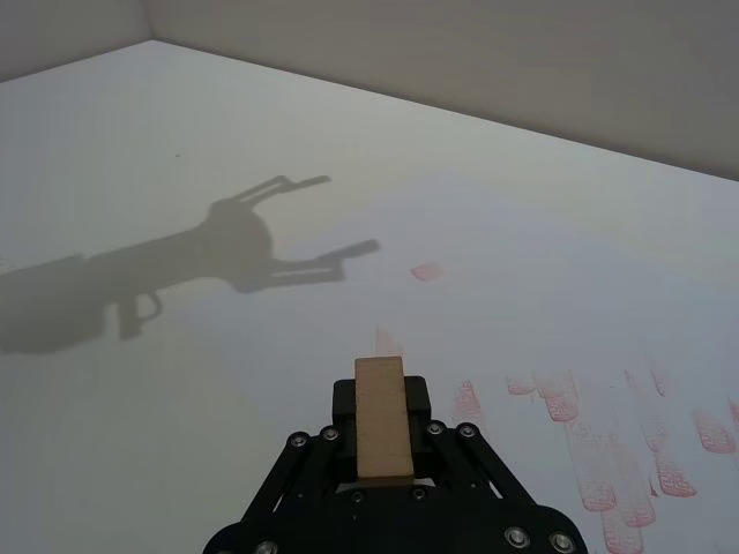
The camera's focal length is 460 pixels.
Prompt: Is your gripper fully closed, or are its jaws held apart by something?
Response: Held apart by a block

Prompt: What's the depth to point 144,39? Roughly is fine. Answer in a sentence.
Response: Point 144,39 sits about 654 mm away.

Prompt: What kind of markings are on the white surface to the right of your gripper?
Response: Faint red smudges and streaks

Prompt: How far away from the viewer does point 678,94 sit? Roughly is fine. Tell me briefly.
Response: 313 mm or so.

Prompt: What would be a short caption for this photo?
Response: Robot gripper above a red-smudged white surface

